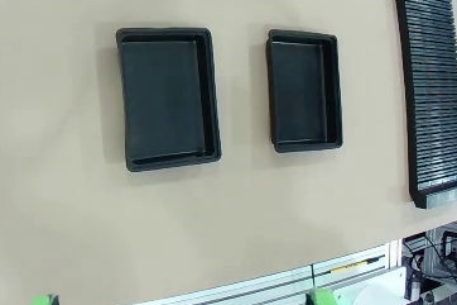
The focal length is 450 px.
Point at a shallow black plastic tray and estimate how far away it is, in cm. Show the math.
Pixel: (167, 62)
Endpoints: (163, 29), (174, 165)
Size in the image = sqrt((174 - 163)^2 + (165 - 29)^2) = 136 px
True size: about 18.8 cm
Distance from the camera = focal length * true size / size in the image = 450 * 18.8 / 136 = 62.2 cm
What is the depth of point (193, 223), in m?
0.667
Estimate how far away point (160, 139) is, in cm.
63.8
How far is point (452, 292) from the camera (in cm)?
201.6
